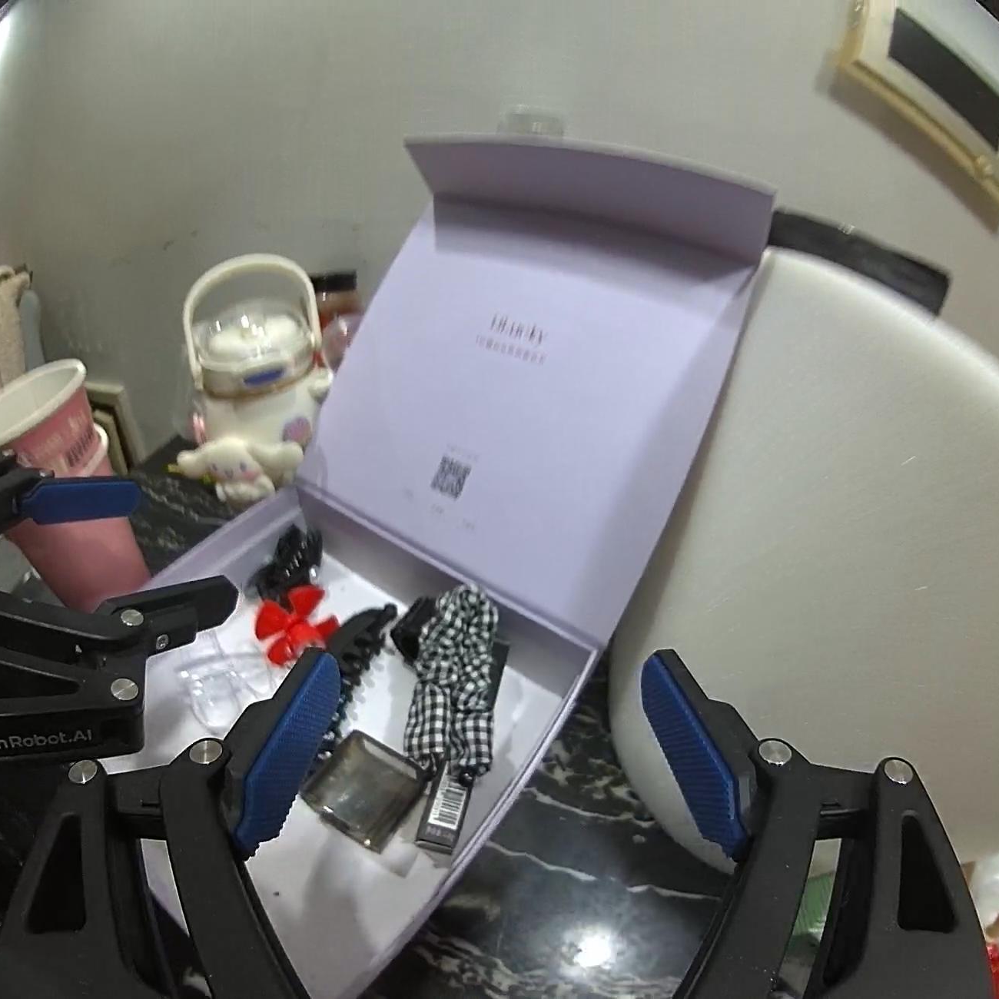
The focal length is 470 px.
To move the red bow @ (297,632) onto the spot of the checked scrunchie @ (451,705) by the shortest path, which way does it go in the image, right or left?
Answer: right
If the red bow @ (297,632) and the checked scrunchie @ (451,705) were packed in a box in reverse order from how the photo shows them, which side would the red bow @ (297,632) be on, left or right?
Answer: right
